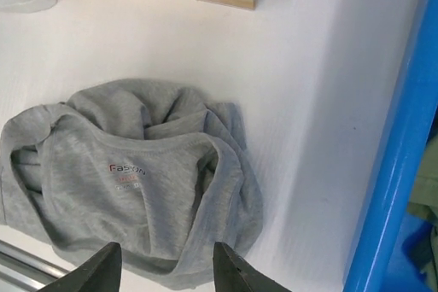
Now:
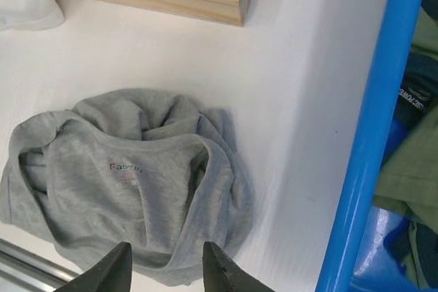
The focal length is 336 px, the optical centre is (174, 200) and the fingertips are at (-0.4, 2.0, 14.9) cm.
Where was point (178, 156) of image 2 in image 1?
[183, 156]
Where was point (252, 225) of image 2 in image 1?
[262, 227]
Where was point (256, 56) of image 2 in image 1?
[269, 44]
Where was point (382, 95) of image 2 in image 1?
[422, 98]
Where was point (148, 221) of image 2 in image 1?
[152, 227]
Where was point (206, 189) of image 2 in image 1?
[214, 192]
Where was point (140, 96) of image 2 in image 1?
[141, 87]
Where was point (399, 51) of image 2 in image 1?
out of view
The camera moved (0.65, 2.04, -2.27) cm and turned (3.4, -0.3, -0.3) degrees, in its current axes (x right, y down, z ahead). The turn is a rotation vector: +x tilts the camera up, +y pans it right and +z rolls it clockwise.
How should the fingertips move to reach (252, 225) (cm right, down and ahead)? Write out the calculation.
In image 1: (262, 227)
Lens distortion: small
Corrected for the turn = (262, 227) rotated by (-3.4, 0.3, 0.3) degrees = (264, 248)
Parallax in y = 248 - 225 = 23 px
Pixels from centre = 248 - 200 = 48 px
Depth = (focal length · move down - pixels from centre · move ahead) / parallax = (336 · 2.04 - 48 · (-2.27)) / 23 = (685.44 - (-108.96)) / 23 = 794.4 / 23 = 34.5 cm
Right of the camera = (x - centre x) · depth / focal length = (252 - 174) · 34.5 / 336 = 8.0 cm
Down from the camera = (y - centre y) · depth / focal length = (225 - 200) · 34.5 / 336 = 2.6 cm
Offset = (right, down, depth) - fingertips = (8.0, 2.6, 34.5) - (-0.4, 2.0, 14.9) = (8.4, 0.6, 19.6) cm
Between the fingers? no
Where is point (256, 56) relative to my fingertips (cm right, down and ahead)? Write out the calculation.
In image 1: (269, 44)
Lens distortion: small
Corrected for the turn = (269, 44) rotated by (-3.4, 0.3, 0.3) degrees = (269, 68)
Parallax in x = 269 - 256 = 13 px
Pixels from centre = 269 - 174 = 95 px
Depth = (focal length · move right - pixels from centre · move ahead) / parallax = (336 · 0.65 - 95 · (-2.27)) / 13 = (218.4 - (-215.65)) / 13 = 434.05 / 13 = 33.4 cm
Right of the camera ≈ 8.2 cm
Down from the camera ≈ -14.5 cm
Offset = (right, down, depth) - fingertips = (8.2, -14.5, 33.4) - (-0.4, 2.0, 14.9) = (8.6, -16.5, 18.5) cm
Between the fingers? no
